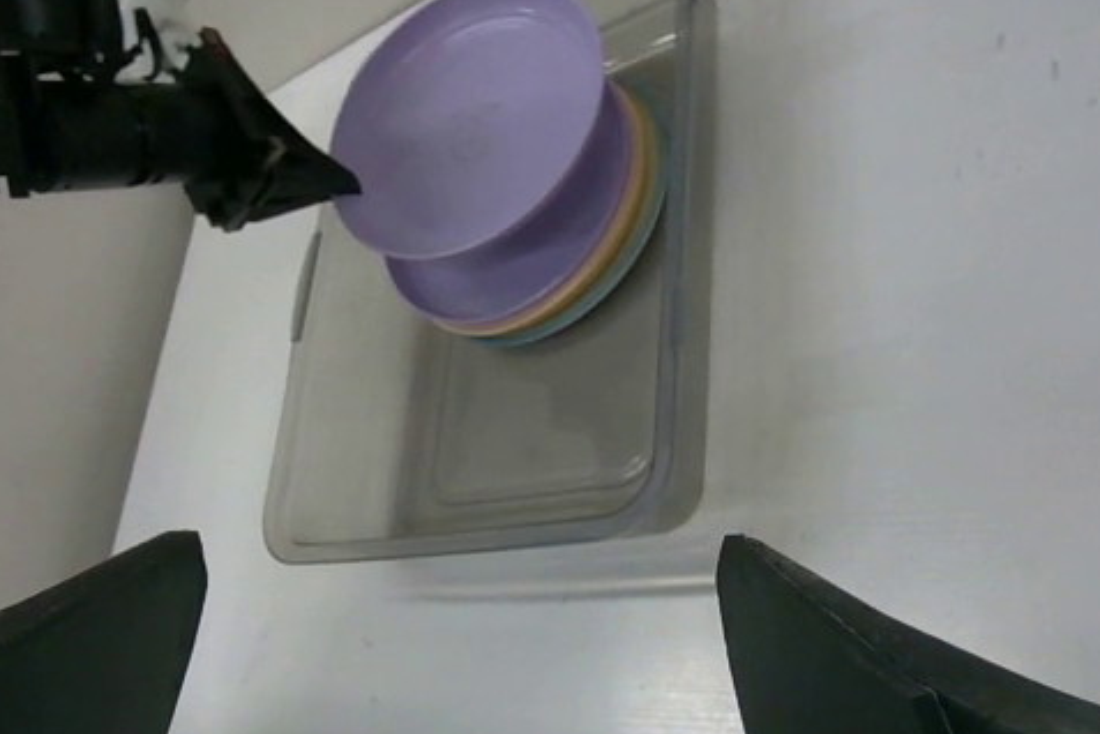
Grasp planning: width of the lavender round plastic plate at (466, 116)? Roughly 196 millimeters.
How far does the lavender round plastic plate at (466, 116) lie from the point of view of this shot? Roughly 581 millimeters.
